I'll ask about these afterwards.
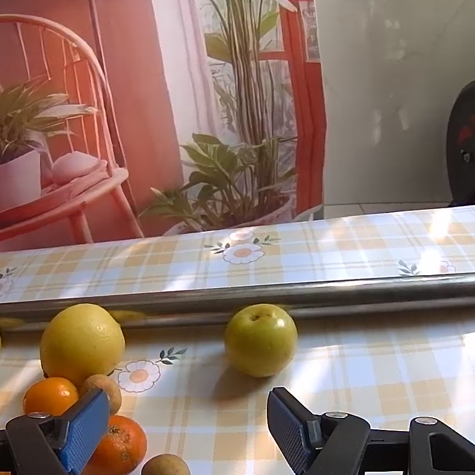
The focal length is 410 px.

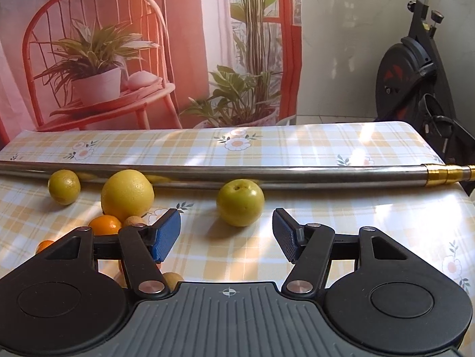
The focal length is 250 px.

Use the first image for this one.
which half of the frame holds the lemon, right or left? Left.
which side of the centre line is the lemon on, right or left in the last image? Left.
